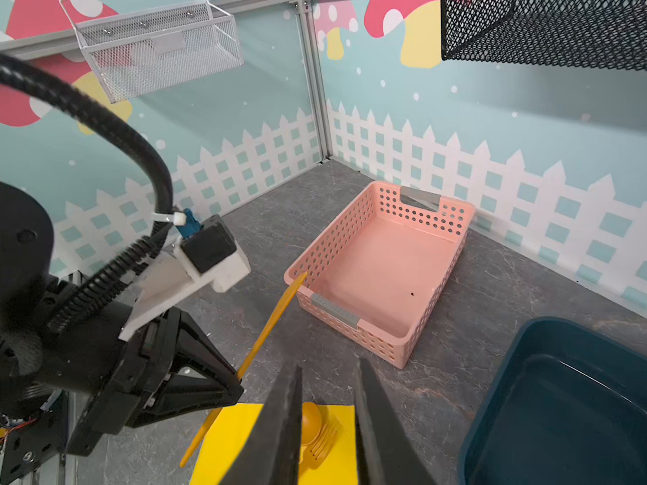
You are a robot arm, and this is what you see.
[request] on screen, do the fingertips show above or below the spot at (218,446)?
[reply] above
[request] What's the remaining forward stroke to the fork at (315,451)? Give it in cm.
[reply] 12.7 centimeters
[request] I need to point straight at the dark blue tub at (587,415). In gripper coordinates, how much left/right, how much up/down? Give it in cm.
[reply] right by 30.0 centimeters / down by 25.5 centimeters
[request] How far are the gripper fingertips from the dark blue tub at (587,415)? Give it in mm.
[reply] 416 millimeters
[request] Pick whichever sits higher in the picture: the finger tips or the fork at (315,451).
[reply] the finger tips
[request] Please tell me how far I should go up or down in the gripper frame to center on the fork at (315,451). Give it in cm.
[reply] down by 30.1 centimeters
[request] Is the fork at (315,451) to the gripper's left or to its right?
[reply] left
